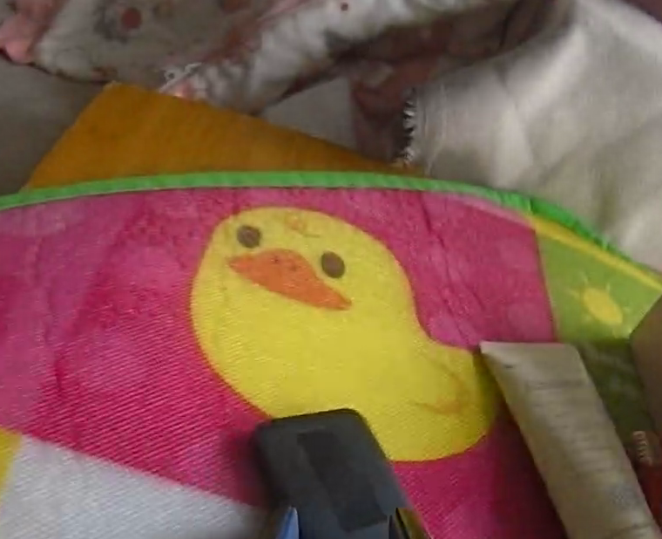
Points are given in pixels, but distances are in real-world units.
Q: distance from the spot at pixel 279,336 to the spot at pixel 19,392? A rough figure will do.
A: Around 4 in.
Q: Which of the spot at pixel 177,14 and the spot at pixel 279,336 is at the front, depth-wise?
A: Closer: the spot at pixel 279,336
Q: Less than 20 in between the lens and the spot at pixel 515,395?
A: Yep
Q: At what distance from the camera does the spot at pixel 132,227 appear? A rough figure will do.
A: The camera is 9 in from the spot at pixel 132,227.
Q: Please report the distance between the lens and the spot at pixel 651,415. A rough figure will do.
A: It's about 10 in away.
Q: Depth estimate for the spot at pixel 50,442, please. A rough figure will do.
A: Approximately 6 in.
